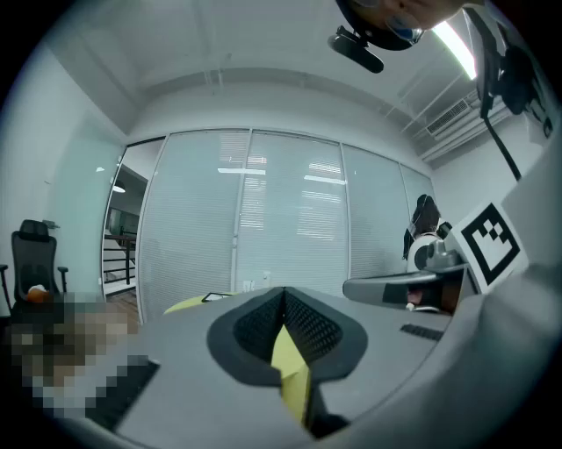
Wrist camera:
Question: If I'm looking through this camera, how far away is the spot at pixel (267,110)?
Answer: 1.201 m from the camera.

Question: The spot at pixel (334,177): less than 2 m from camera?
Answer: yes

